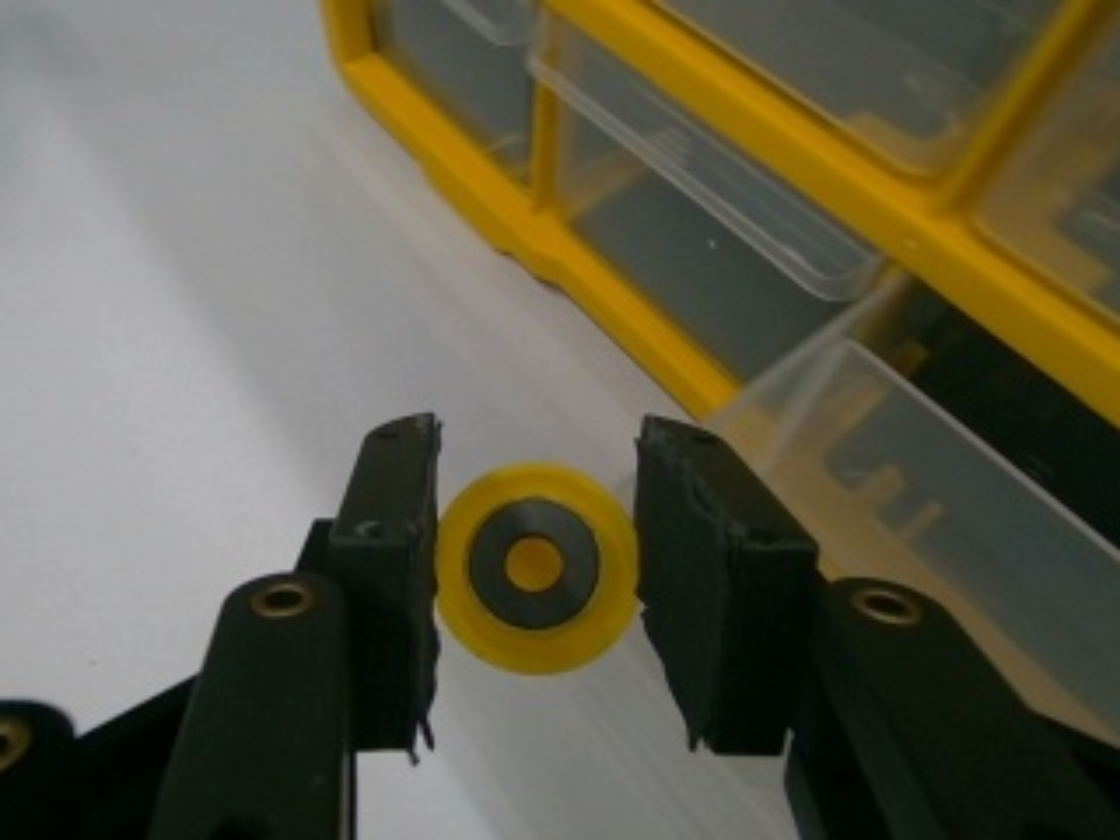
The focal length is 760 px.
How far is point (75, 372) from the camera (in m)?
0.288
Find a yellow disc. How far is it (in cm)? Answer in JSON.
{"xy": [551, 649], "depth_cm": 8.6}
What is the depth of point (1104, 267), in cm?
13.2
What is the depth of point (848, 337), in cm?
16.6
